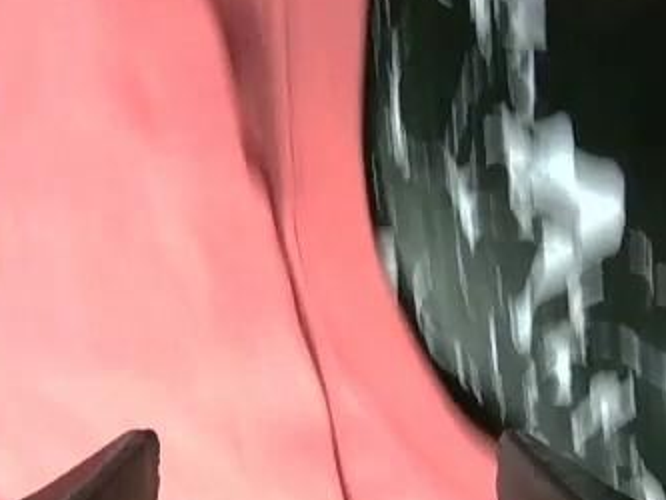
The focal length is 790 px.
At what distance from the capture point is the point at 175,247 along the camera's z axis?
228 millimetres

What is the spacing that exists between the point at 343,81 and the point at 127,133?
2.40 inches

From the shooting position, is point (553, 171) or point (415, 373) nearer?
point (553, 171)

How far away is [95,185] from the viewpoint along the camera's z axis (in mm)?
227

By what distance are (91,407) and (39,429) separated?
0.029 meters

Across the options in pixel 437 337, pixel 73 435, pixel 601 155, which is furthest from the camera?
pixel 73 435

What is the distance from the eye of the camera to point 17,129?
0.227 meters

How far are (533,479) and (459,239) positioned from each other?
0.101 metres

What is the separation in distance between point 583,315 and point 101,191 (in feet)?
0.457

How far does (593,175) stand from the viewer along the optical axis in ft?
0.649

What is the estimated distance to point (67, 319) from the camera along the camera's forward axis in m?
0.251

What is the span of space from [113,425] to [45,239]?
0.070 metres

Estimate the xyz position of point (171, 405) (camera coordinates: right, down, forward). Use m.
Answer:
(-0.053, 0.051, 0.253)

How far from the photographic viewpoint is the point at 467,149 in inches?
8.03

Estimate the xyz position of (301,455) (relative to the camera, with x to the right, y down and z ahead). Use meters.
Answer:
(-0.010, 0.065, 0.245)

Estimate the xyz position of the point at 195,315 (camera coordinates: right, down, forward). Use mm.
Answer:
(-42, 20, 236)

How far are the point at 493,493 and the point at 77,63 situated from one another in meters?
0.171

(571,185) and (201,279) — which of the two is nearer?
(571,185)

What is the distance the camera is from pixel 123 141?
21.9 centimetres

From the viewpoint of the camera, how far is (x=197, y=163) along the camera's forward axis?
21.7cm

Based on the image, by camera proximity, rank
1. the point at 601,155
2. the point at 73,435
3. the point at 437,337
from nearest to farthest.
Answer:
1. the point at 601,155
2. the point at 437,337
3. the point at 73,435

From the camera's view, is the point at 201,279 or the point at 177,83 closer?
the point at 177,83

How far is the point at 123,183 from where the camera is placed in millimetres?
224
